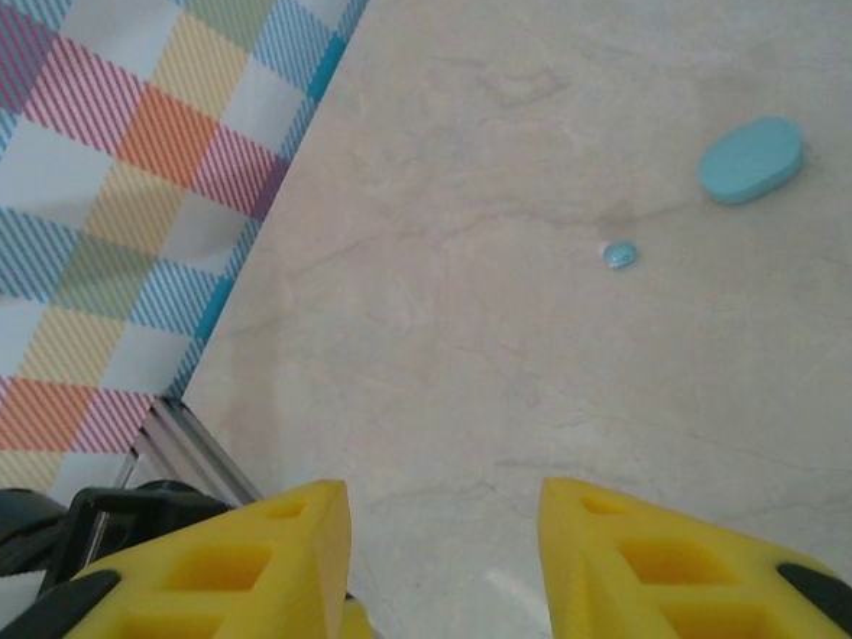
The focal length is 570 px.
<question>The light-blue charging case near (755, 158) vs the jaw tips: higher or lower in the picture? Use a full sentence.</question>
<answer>The light-blue charging case near (755, 158) is higher in the picture.</answer>
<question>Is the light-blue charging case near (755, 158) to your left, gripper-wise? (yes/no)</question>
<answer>No.</answer>
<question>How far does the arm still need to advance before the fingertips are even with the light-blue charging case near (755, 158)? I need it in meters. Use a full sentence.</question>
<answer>The fingertips would come level with the light-blue charging case near (755, 158) after a forward move of 0.28 metres.</answer>
